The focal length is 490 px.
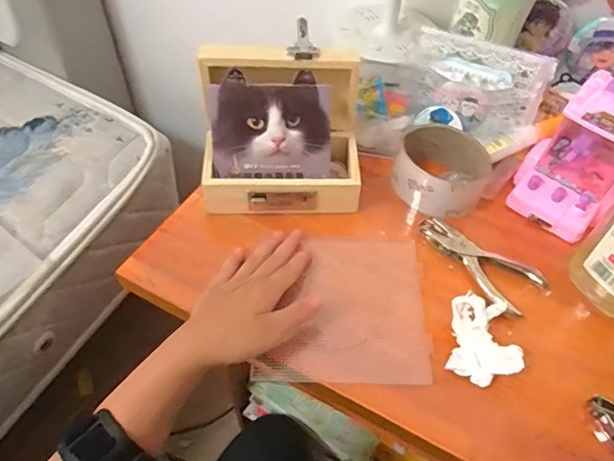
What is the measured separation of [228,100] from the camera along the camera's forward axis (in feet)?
1.45

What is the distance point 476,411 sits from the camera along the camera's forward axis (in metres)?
0.37

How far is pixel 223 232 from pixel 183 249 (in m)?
0.04

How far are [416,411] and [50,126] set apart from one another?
724mm

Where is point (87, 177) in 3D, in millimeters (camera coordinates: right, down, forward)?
(-318, -76, 736)

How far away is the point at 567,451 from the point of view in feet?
1.17

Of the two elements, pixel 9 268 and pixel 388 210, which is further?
pixel 9 268

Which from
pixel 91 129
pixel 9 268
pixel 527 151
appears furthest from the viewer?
pixel 91 129

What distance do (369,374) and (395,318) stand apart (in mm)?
54

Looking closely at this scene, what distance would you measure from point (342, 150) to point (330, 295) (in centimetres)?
15.6

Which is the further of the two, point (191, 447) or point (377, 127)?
point (191, 447)

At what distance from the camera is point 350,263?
0.45 metres

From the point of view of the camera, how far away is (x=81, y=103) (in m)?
0.83

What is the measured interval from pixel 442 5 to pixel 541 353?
41.6 cm

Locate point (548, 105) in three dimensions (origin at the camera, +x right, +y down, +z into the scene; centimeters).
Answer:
(26.1, -13.5, 51.8)

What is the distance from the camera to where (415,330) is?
40.5 cm

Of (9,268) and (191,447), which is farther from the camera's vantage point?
(191,447)

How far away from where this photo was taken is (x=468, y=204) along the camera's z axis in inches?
18.63

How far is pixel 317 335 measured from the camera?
404mm

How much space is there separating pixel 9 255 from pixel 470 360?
1.944 feet

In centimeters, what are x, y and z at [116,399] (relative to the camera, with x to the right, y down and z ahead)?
(-12.9, 11.5, 33.8)

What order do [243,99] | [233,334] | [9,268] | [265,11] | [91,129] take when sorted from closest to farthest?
1. [233,334]
2. [243,99]
3. [9,268]
4. [91,129]
5. [265,11]

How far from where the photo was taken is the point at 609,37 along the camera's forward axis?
19.57 inches
